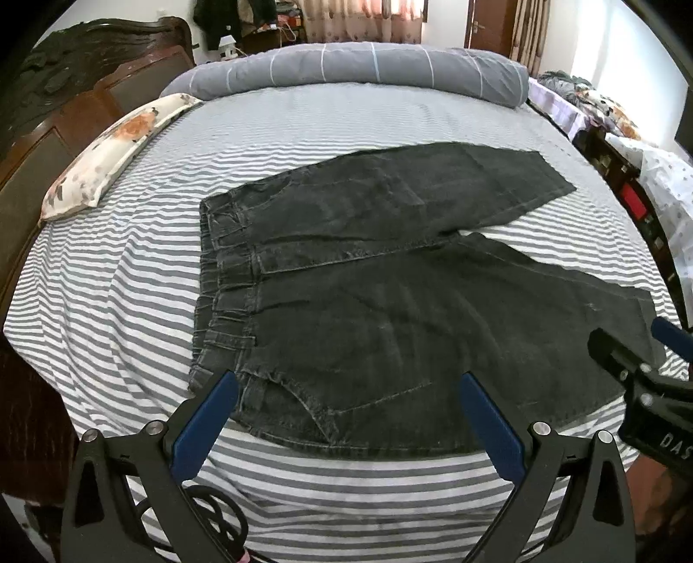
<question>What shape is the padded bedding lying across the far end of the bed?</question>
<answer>A long cylinder-like roll</answer>
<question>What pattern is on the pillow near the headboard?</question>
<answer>A floral print</answer>
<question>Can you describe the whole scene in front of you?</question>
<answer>I'm looking down at a bed in a bright room, with a pair of dark trousers laid out flat on it and robot grippers reaching in from the near edge. A pillow leans by the carved wooden headboard on the left, and a roll of bedding lies along the far end. Beyond the bed there are curtains, a wooden door and some cloth piled on the right.</answer>
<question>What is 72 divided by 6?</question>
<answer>12</answer>
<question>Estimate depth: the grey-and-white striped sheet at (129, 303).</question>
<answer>28.2 cm</answer>
